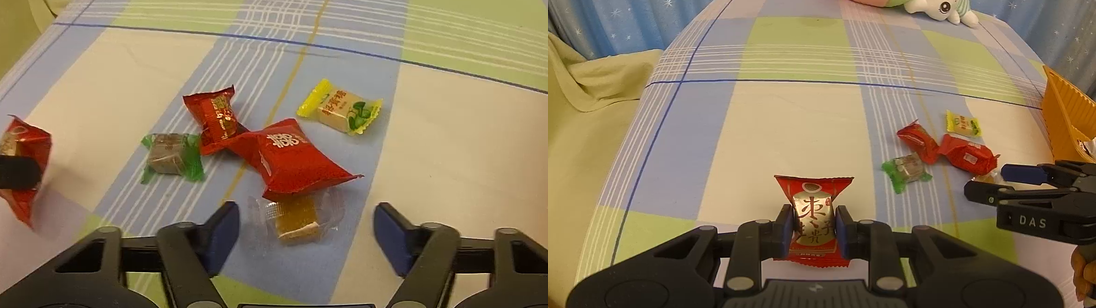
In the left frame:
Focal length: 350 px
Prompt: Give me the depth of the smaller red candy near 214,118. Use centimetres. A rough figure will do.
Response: 20 cm.

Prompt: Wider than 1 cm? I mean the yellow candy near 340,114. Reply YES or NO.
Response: YES.

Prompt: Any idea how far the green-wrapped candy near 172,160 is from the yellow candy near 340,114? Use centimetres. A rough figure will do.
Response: 10 cm.

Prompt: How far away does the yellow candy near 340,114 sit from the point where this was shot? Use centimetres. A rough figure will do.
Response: 20 cm.

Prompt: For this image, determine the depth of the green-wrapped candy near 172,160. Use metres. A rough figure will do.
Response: 0.19 m.

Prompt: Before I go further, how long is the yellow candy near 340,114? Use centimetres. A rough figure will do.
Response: 4 cm.

